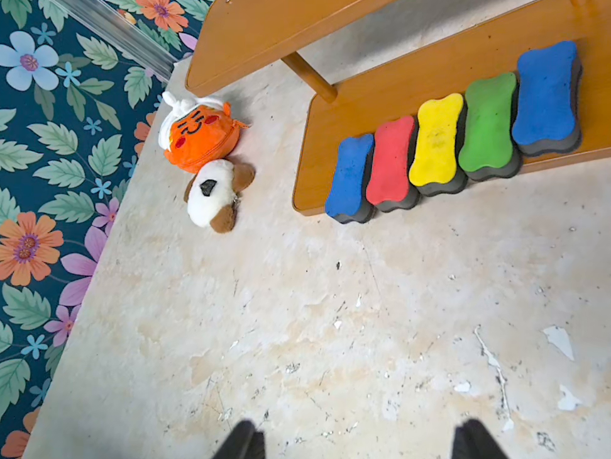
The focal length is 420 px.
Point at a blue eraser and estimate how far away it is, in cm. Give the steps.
Position in the image: (545, 130)
Opposite edges: (546, 153), (547, 48)
Size in the image = sqrt((547 - 546)**2 + (153 - 48)**2) = 105 px
Physical size ~ 6.8 cm
Distance = focal length * physical size / size in the image = 420 * 6.8 / 105 = 27.2 cm
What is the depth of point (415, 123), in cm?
32.9
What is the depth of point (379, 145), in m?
0.339
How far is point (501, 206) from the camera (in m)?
0.290
